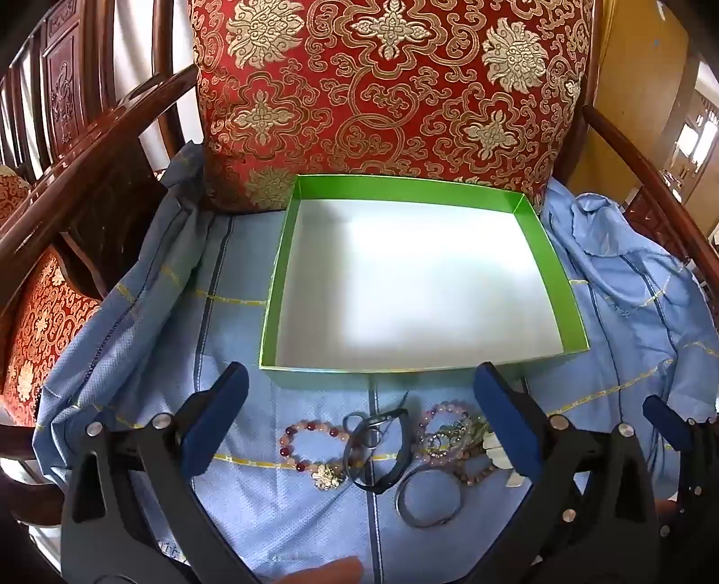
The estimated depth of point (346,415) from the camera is 22.1 cm.
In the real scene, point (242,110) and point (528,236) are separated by 34.8 cm, point to point.
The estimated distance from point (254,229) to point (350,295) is 15.0 cm.
